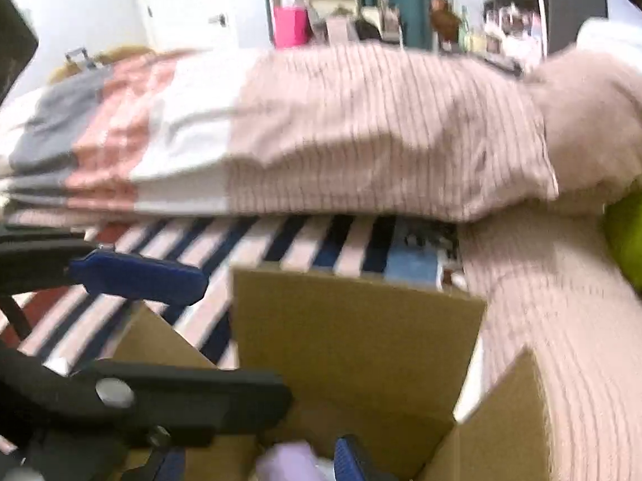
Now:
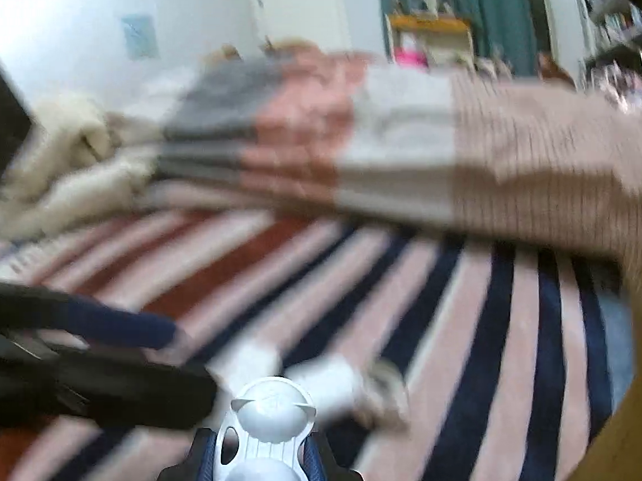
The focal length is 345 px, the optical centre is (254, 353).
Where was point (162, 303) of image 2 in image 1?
[11, 329]
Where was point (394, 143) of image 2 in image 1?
[179, 148]
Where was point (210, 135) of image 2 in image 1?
[44, 164]
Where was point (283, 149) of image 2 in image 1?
[96, 169]
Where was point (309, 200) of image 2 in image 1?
[118, 210]
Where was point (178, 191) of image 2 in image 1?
[27, 216]
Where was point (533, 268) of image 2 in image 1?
[318, 235]
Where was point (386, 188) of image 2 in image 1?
[174, 191]
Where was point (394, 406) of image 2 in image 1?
hidden
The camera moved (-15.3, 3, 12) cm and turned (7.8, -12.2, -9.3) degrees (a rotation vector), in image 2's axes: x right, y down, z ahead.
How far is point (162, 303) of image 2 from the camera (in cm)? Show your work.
Match in image 1: (11, 329)
Lens distortion: too large to triangulate
Estimated depth ≈ 35.1 cm
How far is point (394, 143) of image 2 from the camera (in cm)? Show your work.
Match in image 1: (179, 148)
Lens distortion: too large to triangulate
Estimated depth ≈ 36.2 cm
